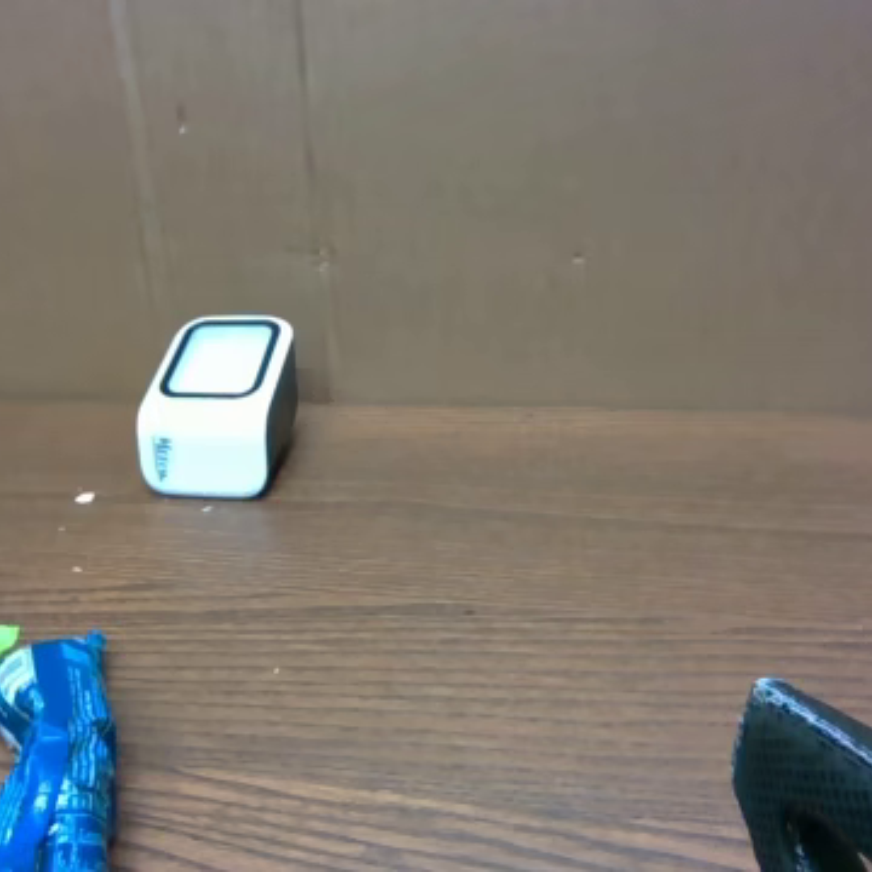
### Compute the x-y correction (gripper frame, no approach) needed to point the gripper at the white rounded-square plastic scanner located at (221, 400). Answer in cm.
It's 8.9 centimetres left and 12.6 centimetres down in the gripper's frame.

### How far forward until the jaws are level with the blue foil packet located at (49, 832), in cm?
10.2 centimetres ahead.

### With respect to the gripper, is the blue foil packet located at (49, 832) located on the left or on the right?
Left, judging by the image.

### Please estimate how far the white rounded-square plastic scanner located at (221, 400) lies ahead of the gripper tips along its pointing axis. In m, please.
Approximately 0.411 metres.

